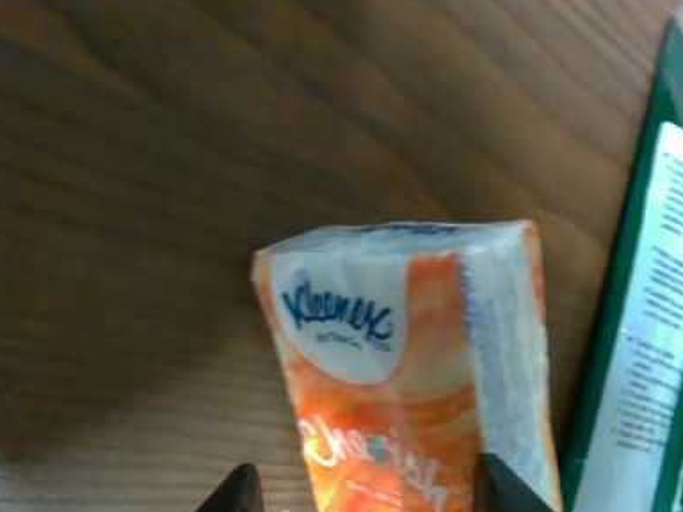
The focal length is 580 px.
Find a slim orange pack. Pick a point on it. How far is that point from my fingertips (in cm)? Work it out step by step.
Where the fingertips would meet: pixel (354, 511), depth ≈ 9.5 cm
Slim orange pack: pixel (402, 303), depth ≈ 9.6 cm
Ahead = object depth − fingertip depth = 9.6 − 9.5 = 0.1 cm
Right of the fingertips ≈ 0.8 cm
Down from the fingertips ≈ -3.4 cm
Total distance = √(ahead² + right² + down²) = √(0.1² + 0.8² + (-3.4)²) = 3.5 cm
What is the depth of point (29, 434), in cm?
10.4
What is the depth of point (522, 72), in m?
0.168
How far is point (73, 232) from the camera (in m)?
0.104
